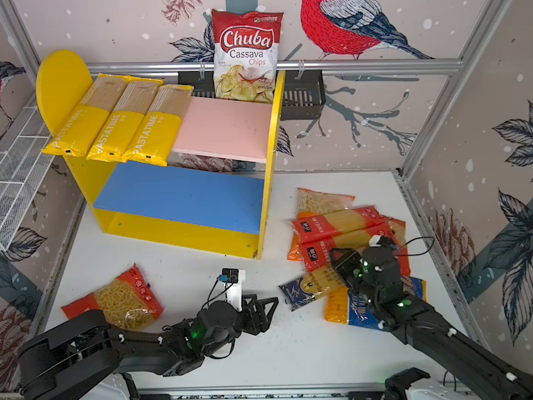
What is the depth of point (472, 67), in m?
0.930
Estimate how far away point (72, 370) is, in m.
0.436
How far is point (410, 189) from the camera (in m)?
1.247
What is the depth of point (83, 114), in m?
0.770
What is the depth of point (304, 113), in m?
0.945
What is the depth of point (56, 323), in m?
0.890
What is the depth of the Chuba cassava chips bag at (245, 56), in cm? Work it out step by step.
Real size ~ 17.0 cm
Opposite edges: (213, 55), (277, 58)
Size in pixels = sqrt((277 - 213)**2 + (58 - 55)**2) = 64 px
Focal length ~ 330 px
Depth = focal length * real size / size in pixels = 330 * 17.0 / 64 = 87.7 cm
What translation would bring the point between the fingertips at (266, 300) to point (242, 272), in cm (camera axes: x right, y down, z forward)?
-6.1, -8.1, -6.0
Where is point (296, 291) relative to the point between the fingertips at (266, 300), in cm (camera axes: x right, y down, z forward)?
9.1, 0.3, 9.0
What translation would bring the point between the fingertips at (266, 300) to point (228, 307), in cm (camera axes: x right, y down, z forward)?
-9.2, -3.2, -15.8
